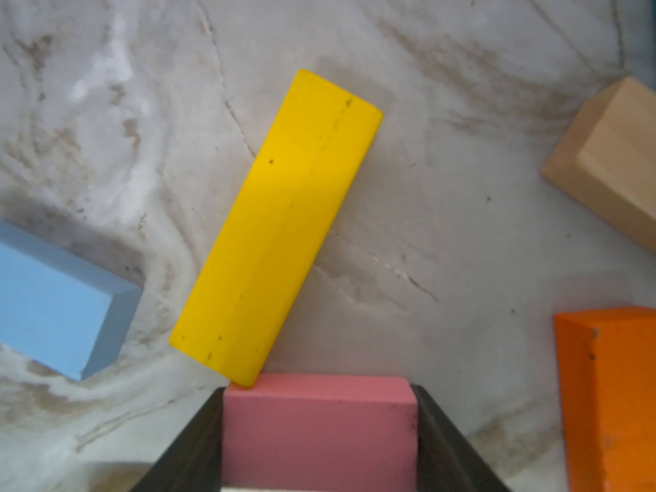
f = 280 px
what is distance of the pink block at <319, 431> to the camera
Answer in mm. 83 mm
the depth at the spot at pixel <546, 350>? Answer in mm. 99 mm
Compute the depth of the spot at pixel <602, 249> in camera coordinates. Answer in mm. 98 mm
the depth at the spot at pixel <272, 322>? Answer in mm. 84 mm
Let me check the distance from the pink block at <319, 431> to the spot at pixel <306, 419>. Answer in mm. 5 mm
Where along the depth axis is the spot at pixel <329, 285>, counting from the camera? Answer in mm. 98 mm
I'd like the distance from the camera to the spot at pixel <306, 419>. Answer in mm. 83 mm
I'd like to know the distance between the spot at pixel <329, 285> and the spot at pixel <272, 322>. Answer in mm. 24 mm
